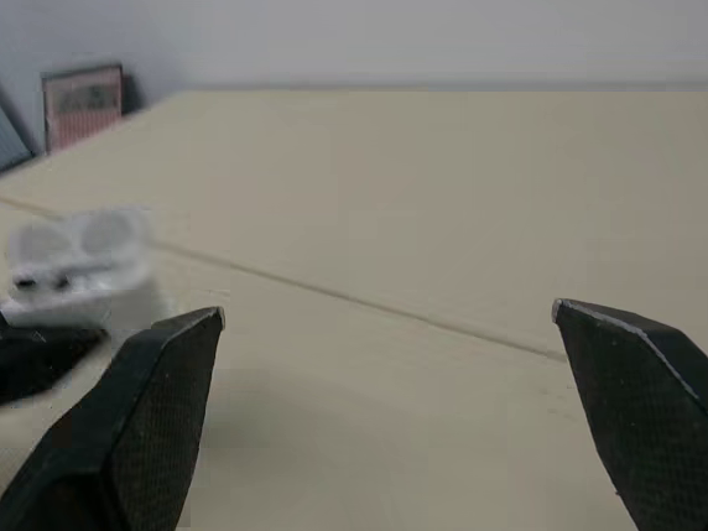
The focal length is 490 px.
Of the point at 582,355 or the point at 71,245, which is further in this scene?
the point at 71,245

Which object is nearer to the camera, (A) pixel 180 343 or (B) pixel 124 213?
(A) pixel 180 343

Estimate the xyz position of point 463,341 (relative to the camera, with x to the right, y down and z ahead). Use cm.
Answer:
(6.2, 4.3, 27.1)

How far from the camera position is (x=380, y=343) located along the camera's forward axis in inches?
10.98

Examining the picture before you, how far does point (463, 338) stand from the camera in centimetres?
27.2

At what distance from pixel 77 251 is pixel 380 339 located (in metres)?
0.162

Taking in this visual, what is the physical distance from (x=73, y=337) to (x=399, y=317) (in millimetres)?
175

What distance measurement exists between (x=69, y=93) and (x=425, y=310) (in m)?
0.966

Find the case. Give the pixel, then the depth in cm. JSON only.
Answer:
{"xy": [84, 271], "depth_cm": 18.6}

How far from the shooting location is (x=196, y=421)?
0.085 m

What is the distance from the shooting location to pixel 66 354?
183 mm

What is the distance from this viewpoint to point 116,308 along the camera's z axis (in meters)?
0.187

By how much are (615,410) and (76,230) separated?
19.7cm

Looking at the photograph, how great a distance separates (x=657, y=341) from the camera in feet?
0.233

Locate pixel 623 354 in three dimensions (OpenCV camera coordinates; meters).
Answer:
(0.043, 0.014, 0.077)

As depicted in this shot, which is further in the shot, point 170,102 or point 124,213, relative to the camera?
point 170,102

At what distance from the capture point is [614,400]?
0.080m

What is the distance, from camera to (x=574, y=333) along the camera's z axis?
0.094 meters
